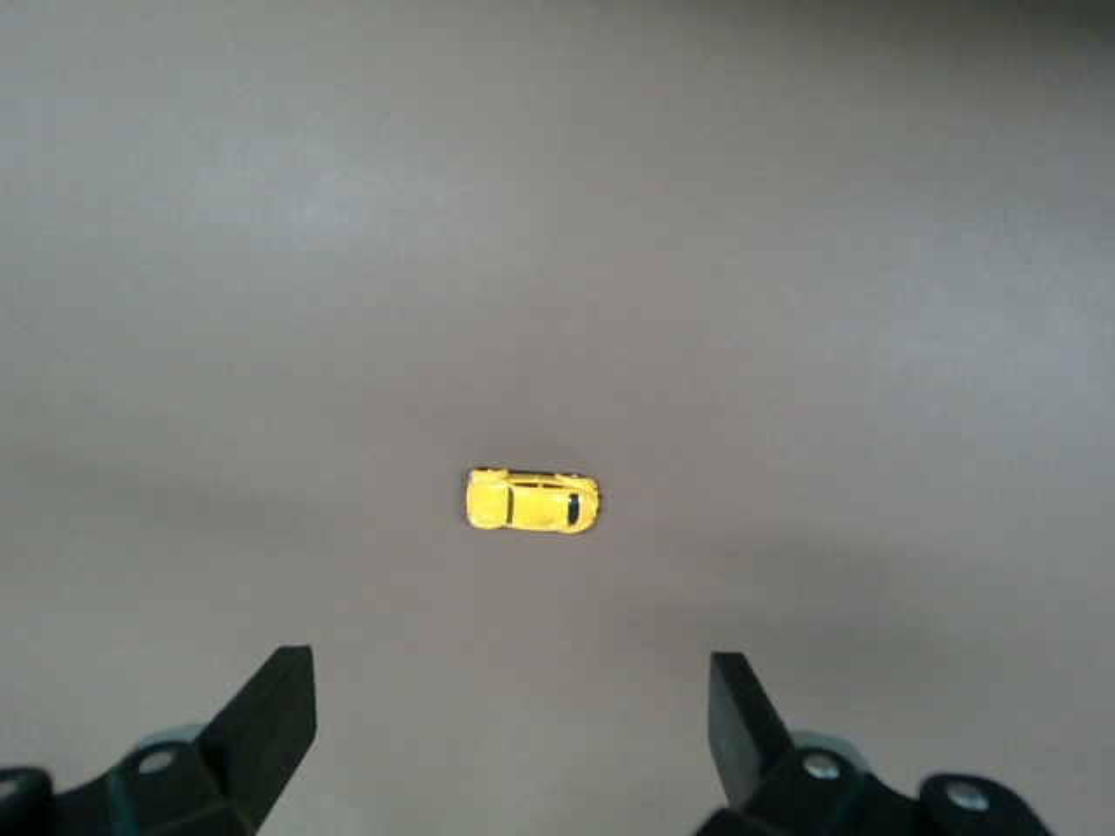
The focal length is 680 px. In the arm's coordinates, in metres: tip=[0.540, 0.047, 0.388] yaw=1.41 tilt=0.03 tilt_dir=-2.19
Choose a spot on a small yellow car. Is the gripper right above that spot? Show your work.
Small yellow car: pixel (528, 500)
Where the gripper would land: (557, 444)
Offset right in the picture ≈ -0.021 m
Offset up in the picture ≈ -0.039 m
Picture right, in the arm's axes = (cos(yaw), sin(yaw)) = (cos(1.41), sin(1.41)) = (0.160, 0.987)
Picture up, in the arm's axes = (-sin(yaw), cos(yaw)) = (-0.987, 0.160)
Move = offset right * picture right + offset up * picture up = -0.021 * (0.160, 0.987) + (-0.039) * (-0.987, 0.160) = (0.035, -0.027) m
Target = tip + move = (0.540, 0.047) + (0.035, -0.027) = (0.575, 0.020) m
Distance to move = sqrt(0.035^2 + (-0.027)^2) = 0.044 m
Lined up (within 0.02 m)? 0.044 >= 0.02, so no
